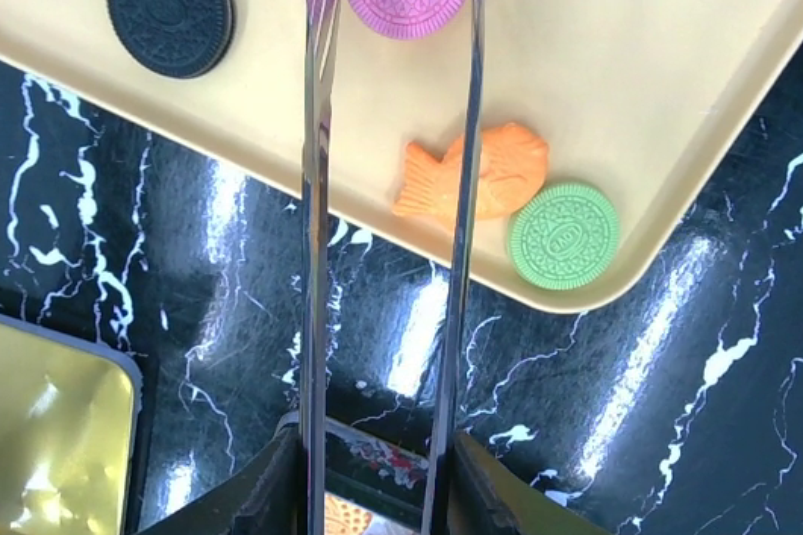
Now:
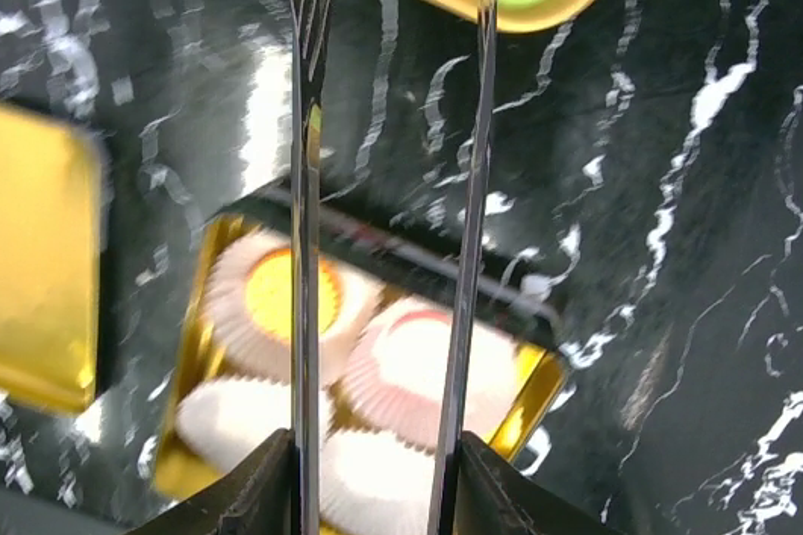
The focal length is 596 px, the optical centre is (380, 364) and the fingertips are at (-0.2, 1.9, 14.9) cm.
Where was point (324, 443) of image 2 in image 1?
out of view
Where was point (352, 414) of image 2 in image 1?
out of view
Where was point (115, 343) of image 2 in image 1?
[139, 523]
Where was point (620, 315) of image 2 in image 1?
[631, 524]
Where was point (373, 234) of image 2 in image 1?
[404, 459]
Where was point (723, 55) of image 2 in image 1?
[730, 331]
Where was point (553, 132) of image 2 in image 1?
[580, 380]
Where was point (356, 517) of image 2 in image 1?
out of view
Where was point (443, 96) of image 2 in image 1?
[478, 346]
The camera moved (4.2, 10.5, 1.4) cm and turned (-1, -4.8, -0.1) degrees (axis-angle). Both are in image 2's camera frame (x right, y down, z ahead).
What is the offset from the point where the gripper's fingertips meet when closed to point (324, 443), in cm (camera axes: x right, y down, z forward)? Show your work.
Same point in image 1: out of view, so can't triangulate
Depth by eye ≈ 32.3 cm
Right of the camera = (x - centre x) · depth / focal length = (324 - 380) · 32.3 / 596 = -3.0 cm
Down from the camera = (y - centre y) · depth / focal length = (443 - 364) · 32.3 / 596 = 4.3 cm
Offset = (right, down, depth) - fingertips = (-3.0, 4.3, 32.3) - (-0.2, 1.9, 14.9) = (-2.8, 2.4, 17.4) cm
If I closed now, would that point be between the fingertips? no
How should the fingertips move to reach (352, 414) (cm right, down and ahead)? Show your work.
Same point in image 1: out of view, so can't triangulate
Depth by eye ≈ 31.1 cm
Right of the camera = (x - centre x) · depth / focal length = (352 - 380) · 31.1 / 596 = -1.5 cm
Down from the camera = (y - centre y) · depth / focal length = (414 - 364) · 31.1 / 596 = 2.6 cm
Offset = (right, down, depth) - fingertips = (-1.5, 2.6, 31.1) - (-0.2, 1.9, 14.9) = (-1.3, 0.7, 16.2) cm
If I closed now, would that point be between the fingertips? no
